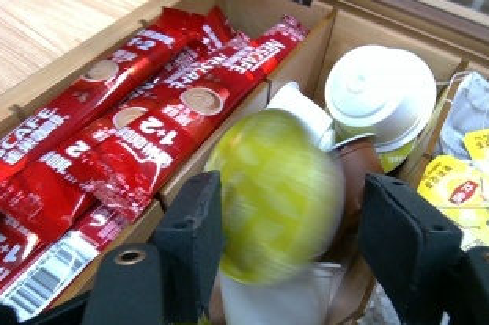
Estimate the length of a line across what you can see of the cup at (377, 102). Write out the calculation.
Real span: about 4.0 cm
Edges: (367, 133), (395, 49)
Span in pixels = sqrt((395 - 367)^2 + (133 - 49)^2) = 89 px
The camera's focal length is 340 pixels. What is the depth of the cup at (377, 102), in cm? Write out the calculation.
Depth = focal length * real span / span in pixels = 340 * 4.0 / 89 = 15.3 cm
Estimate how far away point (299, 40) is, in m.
0.177
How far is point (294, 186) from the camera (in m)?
0.097
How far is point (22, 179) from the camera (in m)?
0.106
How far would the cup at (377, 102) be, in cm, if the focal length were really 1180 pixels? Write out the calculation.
Depth = focal length * real span / span in pixels = 1180 * 4.0 / 89 = 53.0 cm
